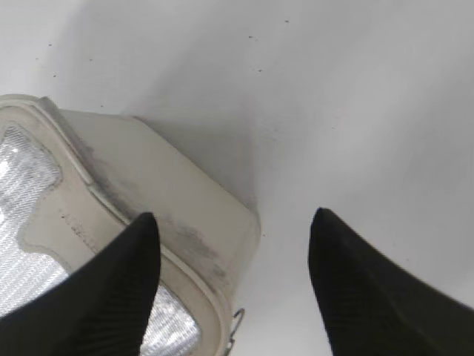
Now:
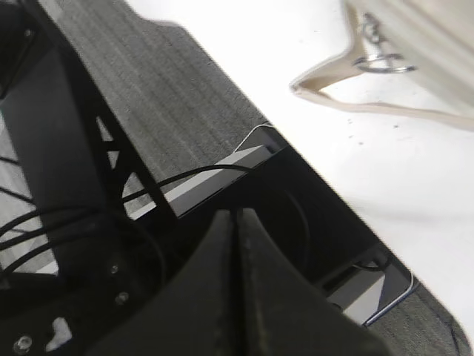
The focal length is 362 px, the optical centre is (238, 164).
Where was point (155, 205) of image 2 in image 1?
out of view
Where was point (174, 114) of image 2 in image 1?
out of view
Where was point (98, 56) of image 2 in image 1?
out of view
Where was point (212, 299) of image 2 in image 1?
on the gripper
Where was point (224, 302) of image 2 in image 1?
on the gripper
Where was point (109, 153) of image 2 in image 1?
out of view
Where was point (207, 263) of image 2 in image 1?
on the gripper
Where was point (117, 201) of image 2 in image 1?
out of view
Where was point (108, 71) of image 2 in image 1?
out of view
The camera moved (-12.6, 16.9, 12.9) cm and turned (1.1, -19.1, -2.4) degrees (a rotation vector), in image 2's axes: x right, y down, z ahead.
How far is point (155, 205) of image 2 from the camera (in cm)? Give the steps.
Match in image 1: out of view, so can't triangulate
Depth ≈ 52.5 cm
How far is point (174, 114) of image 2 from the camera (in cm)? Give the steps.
Match in image 1: out of view, so can't triangulate
Depth ≈ 126.5 cm
